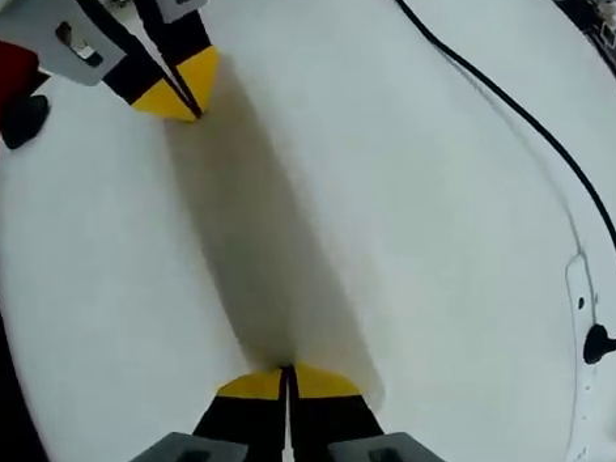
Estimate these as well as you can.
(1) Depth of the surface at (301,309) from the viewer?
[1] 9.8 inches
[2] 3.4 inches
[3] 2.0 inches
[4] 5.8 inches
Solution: 4
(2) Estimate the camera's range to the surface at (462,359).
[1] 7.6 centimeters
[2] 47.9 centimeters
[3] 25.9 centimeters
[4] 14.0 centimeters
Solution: 4
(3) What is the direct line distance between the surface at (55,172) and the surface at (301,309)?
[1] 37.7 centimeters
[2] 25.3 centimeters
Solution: 2
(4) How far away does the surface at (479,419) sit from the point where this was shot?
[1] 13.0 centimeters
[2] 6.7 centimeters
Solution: 1
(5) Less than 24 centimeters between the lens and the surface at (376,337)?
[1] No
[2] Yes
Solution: 2
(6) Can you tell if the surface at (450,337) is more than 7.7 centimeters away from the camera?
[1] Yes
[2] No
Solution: 1
